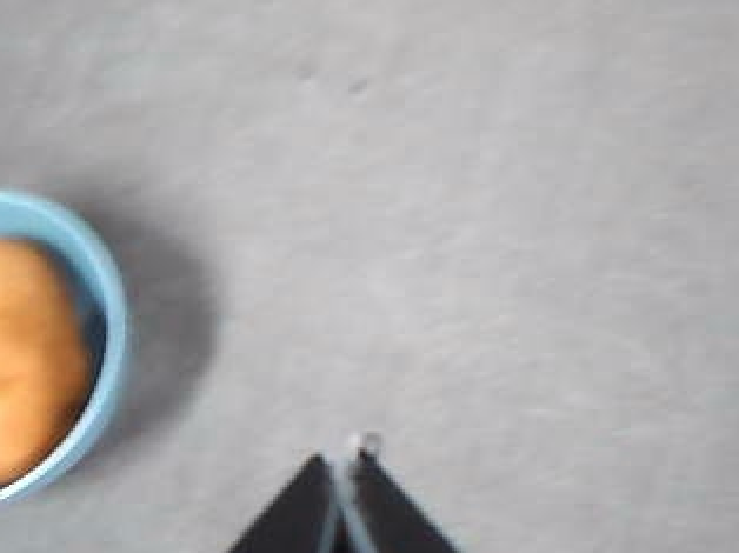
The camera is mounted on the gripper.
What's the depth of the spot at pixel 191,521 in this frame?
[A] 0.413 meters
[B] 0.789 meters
[A]
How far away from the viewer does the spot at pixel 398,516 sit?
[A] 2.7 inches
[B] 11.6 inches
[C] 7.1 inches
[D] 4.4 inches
[D]
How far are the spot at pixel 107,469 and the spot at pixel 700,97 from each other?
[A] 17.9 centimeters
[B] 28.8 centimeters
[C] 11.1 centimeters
[B]
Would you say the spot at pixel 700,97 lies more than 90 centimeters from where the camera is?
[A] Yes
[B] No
[B]
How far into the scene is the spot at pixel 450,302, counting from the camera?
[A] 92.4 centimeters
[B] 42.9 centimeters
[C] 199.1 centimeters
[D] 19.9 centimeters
[B]
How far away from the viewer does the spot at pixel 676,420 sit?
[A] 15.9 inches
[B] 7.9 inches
[A]
